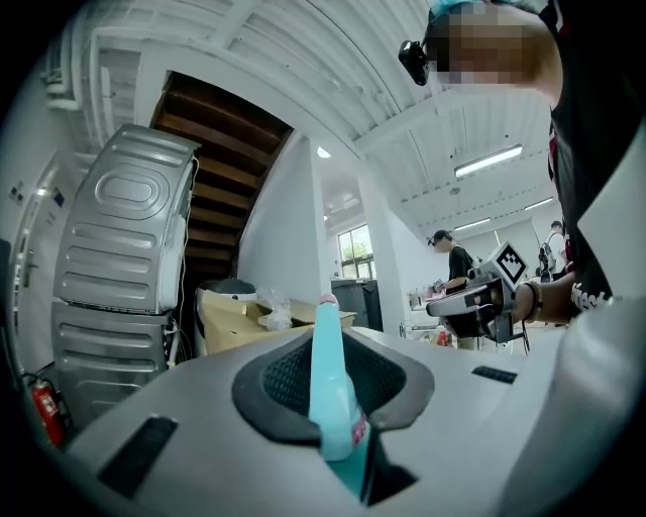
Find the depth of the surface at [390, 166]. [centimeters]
Around 203 centimeters.
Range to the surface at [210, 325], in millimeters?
Around 447 millimeters.
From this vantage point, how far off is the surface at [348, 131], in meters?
Around 1.48 meters.
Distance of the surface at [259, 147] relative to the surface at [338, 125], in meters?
Around 0.90 meters.
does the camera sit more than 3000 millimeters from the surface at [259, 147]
No.
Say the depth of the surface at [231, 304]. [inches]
Around 30 inches.
